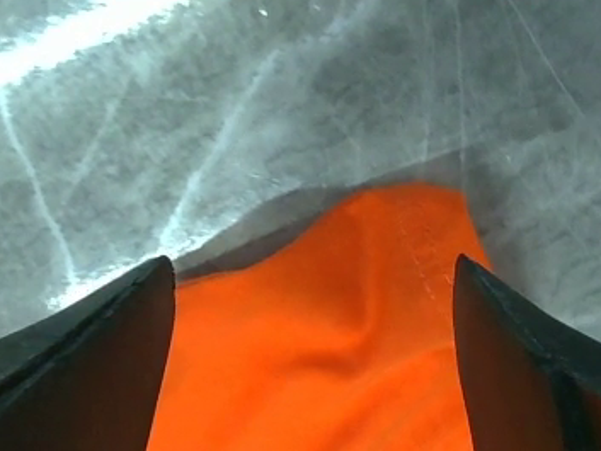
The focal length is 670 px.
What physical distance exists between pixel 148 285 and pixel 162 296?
0.039 ft

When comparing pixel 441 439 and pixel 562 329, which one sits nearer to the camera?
pixel 562 329

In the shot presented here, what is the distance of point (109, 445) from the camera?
111 millimetres

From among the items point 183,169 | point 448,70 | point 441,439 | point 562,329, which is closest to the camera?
point 562,329

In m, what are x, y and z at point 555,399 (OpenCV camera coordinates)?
(0.030, 0.020, 0.078)

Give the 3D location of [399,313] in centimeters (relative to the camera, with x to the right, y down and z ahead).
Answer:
(2.9, 2.6, 19.5)

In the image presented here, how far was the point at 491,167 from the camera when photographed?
17.9cm

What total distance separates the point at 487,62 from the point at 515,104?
0.045 ft

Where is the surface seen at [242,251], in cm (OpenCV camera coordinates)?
(-1.7, 0.7, 19.9)

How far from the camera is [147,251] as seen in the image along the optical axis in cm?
20.3

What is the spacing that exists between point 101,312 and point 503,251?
0.121 meters

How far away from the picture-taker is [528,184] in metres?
0.181

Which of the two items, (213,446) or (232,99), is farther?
(213,446)

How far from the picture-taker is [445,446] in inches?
8.76

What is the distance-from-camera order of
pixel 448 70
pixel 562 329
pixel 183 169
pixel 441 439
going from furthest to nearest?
pixel 441 439 → pixel 183 169 → pixel 448 70 → pixel 562 329

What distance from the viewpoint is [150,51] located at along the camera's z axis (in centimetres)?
17.5

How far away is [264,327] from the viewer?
0.202 meters

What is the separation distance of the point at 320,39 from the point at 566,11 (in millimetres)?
61

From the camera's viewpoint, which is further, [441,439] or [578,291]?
[441,439]

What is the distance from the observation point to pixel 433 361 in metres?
0.203

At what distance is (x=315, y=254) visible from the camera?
7.57 inches

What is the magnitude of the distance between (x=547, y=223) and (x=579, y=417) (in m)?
0.122

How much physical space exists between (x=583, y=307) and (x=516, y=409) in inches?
4.50
